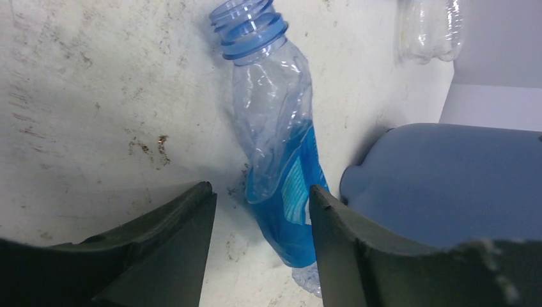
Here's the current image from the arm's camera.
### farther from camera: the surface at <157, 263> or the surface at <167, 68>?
surface at <167, 68>

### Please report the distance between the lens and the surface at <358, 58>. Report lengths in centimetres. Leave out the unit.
25.1

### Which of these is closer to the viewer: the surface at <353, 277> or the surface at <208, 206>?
surface at <353, 277>

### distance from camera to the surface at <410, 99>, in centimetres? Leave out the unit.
39.9

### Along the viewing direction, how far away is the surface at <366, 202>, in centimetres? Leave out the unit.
26.0

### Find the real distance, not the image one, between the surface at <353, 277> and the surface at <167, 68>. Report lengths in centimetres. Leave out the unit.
10.8

